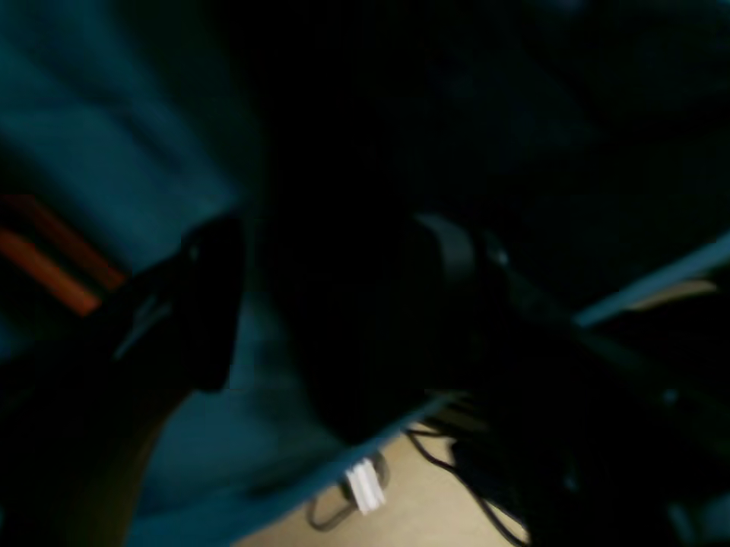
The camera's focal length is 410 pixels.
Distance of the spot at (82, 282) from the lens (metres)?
0.164 metres
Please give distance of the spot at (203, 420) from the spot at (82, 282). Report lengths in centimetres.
8.0 centimetres
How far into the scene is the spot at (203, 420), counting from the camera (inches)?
7.2 inches
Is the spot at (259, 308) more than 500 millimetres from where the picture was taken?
no
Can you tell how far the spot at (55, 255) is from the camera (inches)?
6.3 inches
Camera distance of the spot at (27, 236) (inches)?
6.2 inches
